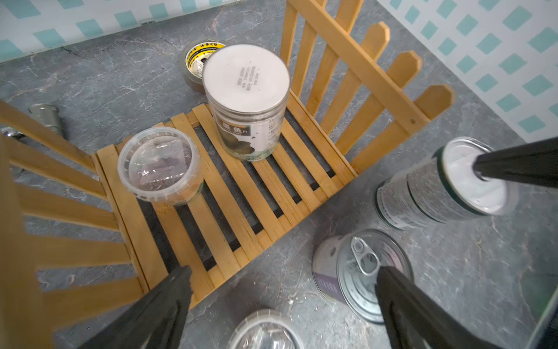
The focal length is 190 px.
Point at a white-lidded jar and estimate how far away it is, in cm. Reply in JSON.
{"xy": [159, 160], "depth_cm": 18.6}
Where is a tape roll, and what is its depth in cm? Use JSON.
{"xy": [194, 55], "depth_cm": 33.1}
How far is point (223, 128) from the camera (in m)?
0.204
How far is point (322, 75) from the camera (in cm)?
24.1
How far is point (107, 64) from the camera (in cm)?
31.4
